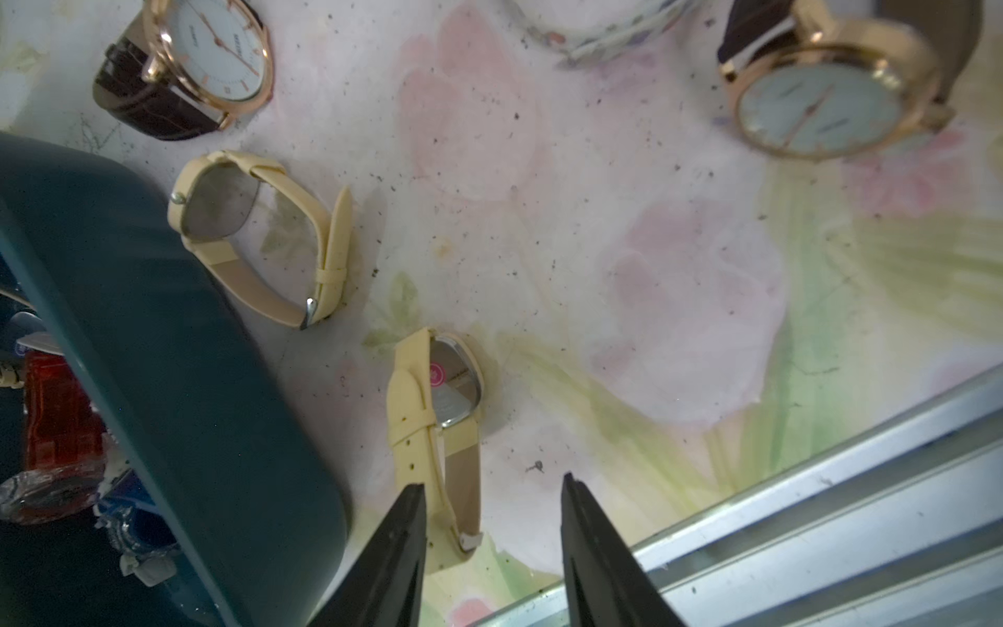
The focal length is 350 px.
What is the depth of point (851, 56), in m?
0.075
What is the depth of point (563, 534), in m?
0.097
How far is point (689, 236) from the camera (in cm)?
12.1
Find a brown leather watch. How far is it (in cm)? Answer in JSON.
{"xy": [186, 70], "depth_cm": 12.2}
